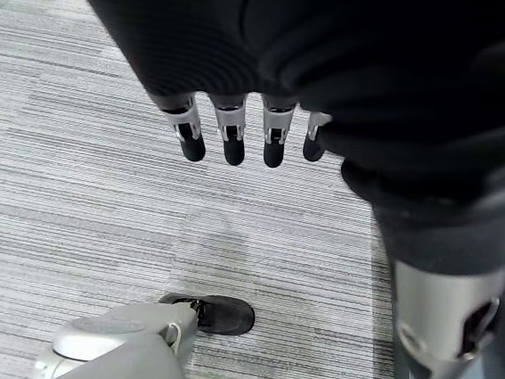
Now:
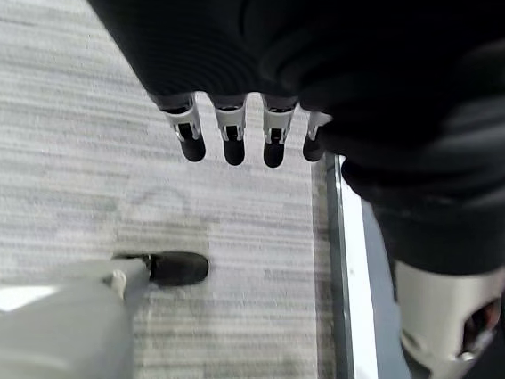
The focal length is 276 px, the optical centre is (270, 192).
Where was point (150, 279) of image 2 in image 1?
[198, 326]
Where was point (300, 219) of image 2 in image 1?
[357, 274]
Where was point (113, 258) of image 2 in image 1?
[164, 298]
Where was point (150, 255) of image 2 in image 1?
[198, 300]
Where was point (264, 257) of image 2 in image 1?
[315, 313]
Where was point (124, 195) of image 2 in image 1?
[180, 234]
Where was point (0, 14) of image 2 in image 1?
[94, 67]
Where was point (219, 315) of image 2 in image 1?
[263, 375]
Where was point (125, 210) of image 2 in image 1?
[179, 249]
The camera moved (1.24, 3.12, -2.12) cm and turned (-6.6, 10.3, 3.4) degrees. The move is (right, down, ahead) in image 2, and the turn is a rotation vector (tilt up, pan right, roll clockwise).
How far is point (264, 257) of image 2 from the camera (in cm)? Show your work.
In image 1: (315, 313)
Lens distortion: small
Without the rotation = (315, 313) rotated by (6.6, -10.3, -3.4) degrees = (270, 274)
Disparity in y = 274 - 257 = 17 px
Pixels from centre = 274 - 192 = 82 px
Depth = (focal length × move down - pixels from centre × move ahead) / disparity = (276 × 3.12 - 82 × (-2.12)) / 17 = (861.12 - (-173.84)) / 17 = 1034.96 / 17 = 60.9 cm
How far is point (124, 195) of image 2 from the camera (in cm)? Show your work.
In image 1: (180, 234)
Lens distortion: small
Without the rotation = (180, 234) rotated by (6.6, -10.3, -3.4) degrees = (125, 211)
Disparity in y = 211 - 195 = 16 px
Pixels from centre = 211 - 192 = 19 px
Depth = (focal length × move down - pixels from centre × move ahead) / disparity = (276 × 3.12 - 19 × (-2.12)) / 16 = (861.12 - (-40.28)) / 16 = 901.4 / 16 = 56.3 cm
